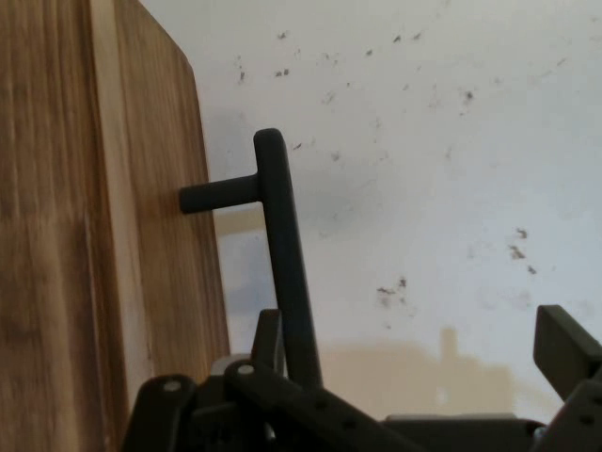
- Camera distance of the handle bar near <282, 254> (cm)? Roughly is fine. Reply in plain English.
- The depth is 26 cm.
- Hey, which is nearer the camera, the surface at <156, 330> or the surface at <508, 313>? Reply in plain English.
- The surface at <156, 330> is nearer the lens.
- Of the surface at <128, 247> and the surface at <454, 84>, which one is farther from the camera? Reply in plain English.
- Looks like the surface at <454, 84>.
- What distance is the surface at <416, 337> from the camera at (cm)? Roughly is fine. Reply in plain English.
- I'd estimate 32 cm.
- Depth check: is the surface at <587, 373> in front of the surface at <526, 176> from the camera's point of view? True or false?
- true
